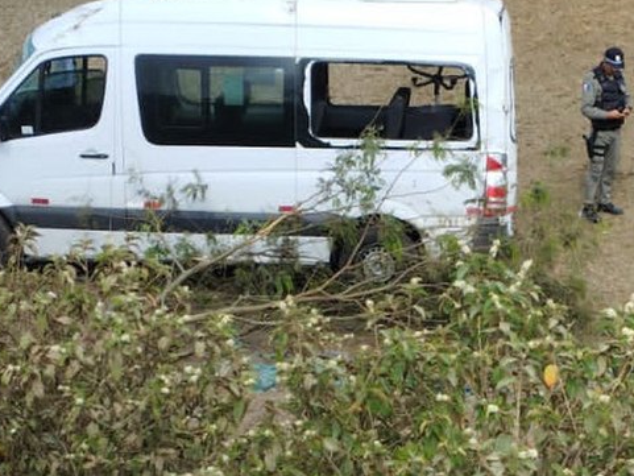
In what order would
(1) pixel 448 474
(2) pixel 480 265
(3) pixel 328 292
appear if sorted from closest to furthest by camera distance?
(1) pixel 448 474 < (2) pixel 480 265 < (3) pixel 328 292

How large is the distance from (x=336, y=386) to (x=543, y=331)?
2.50 feet

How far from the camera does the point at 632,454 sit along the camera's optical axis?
5.20m

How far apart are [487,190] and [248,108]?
1.73m

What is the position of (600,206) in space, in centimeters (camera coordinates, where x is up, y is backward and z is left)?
(26, -1272, -235)

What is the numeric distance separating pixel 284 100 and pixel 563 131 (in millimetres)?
4648

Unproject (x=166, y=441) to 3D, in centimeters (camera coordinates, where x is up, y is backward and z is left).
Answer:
(-72, -554, 53)

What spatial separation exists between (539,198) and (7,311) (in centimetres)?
518

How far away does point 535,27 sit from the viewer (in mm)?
16867

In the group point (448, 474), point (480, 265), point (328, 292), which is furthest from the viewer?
point (328, 292)

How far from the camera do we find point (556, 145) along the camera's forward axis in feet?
46.3

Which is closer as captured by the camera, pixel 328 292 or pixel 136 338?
pixel 136 338

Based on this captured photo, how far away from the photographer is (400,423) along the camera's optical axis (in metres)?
5.52

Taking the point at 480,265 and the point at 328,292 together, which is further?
the point at 328,292

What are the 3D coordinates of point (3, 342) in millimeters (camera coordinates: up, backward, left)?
(-386, -5785, 1162)

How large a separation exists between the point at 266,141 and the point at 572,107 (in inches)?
206

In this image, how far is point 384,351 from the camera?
17.8 feet

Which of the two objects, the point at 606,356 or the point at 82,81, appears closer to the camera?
the point at 606,356

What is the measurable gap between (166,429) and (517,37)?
38.7 feet

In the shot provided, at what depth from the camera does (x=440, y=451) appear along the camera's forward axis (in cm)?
490

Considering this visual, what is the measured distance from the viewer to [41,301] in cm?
567

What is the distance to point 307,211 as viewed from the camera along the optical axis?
9.96 meters

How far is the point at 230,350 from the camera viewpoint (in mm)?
5634
